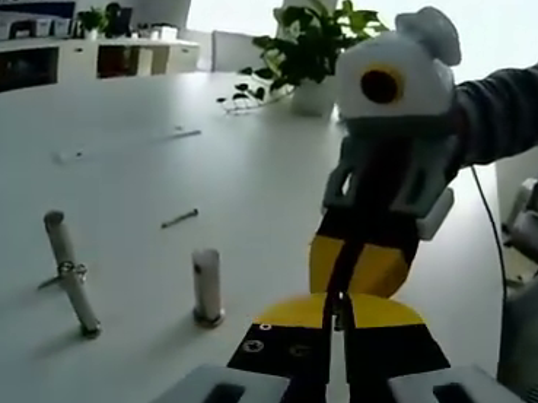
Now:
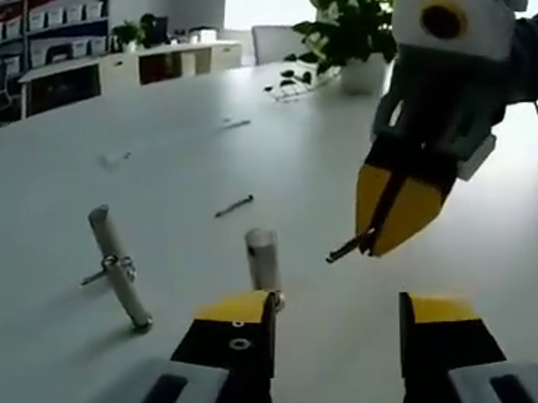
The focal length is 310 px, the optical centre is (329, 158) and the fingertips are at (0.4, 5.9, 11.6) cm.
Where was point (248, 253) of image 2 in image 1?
[194, 270]
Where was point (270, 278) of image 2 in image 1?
[212, 295]
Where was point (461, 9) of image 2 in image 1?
[398, 73]
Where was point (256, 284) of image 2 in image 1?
[199, 300]
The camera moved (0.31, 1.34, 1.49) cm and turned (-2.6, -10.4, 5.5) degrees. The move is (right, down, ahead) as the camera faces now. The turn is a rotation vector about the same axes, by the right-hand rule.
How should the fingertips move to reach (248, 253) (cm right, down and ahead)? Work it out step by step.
In image 1: (194, 270)
Lens distortion: too large to triangulate
Estimated depth ≈ 18.2 cm
Right of the camera ≈ -5.1 cm
Down from the camera ≈ 5.9 cm
Offset = (right, down, depth) - fingertips = (-5.1, 5.9, 18.2) - (0.4, 5.9, 11.6) = (-5.5, 0.0, 6.6) cm
Between the fingers? no
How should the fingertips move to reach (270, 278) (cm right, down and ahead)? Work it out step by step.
In image 1: (212, 295)
Lens distortion: too large to triangulate
Estimated depth ≈ 19.1 cm
Right of the camera ≈ -3.9 cm
Down from the camera ≈ 7.9 cm
Offset = (right, down, depth) - fingertips = (-3.9, 7.9, 19.1) - (0.4, 5.9, 11.6) = (-4.3, 2.0, 7.5) cm
Between the fingers? no
